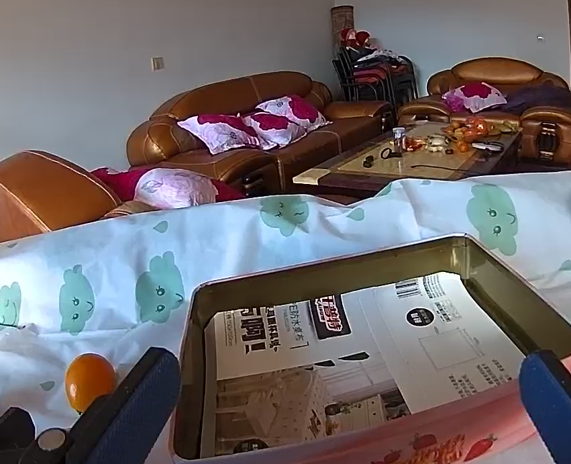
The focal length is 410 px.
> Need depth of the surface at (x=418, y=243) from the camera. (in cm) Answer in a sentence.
The surface at (x=418, y=243) sits 27.9 centimetres from the camera.
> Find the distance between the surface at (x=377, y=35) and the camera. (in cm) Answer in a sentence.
The range from the camera to the surface at (x=377, y=35) is 412.3 centimetres.
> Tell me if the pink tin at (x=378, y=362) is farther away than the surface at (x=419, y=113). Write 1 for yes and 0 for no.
0
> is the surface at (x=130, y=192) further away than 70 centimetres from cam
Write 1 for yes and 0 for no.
1
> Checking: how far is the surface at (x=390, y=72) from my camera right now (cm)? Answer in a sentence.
In camera coordinates, the surface at (x=390, y=72) has a depth of 374.6 centimetres.
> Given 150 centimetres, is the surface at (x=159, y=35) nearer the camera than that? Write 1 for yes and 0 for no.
0
